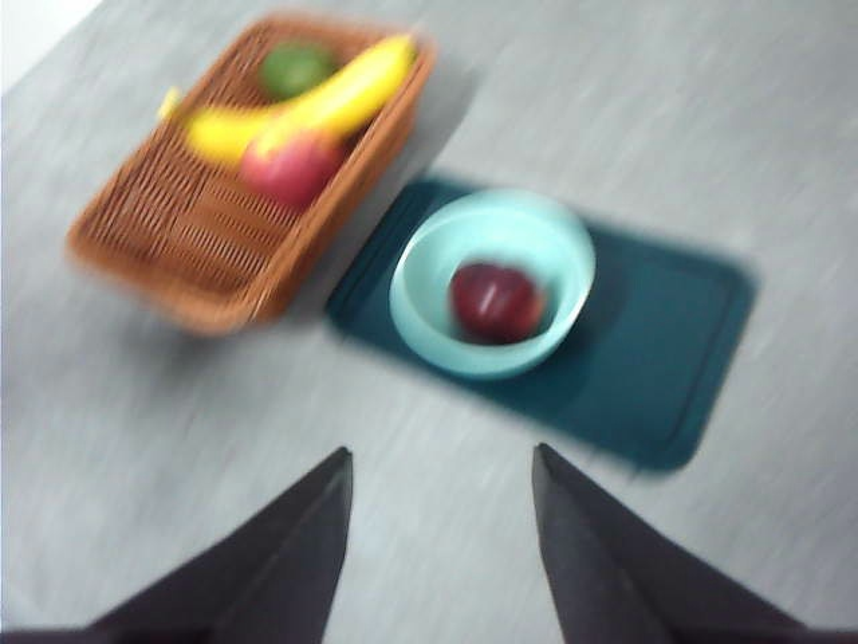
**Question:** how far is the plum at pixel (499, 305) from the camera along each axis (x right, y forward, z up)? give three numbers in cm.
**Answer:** [3.6, 36.0, 0.9]

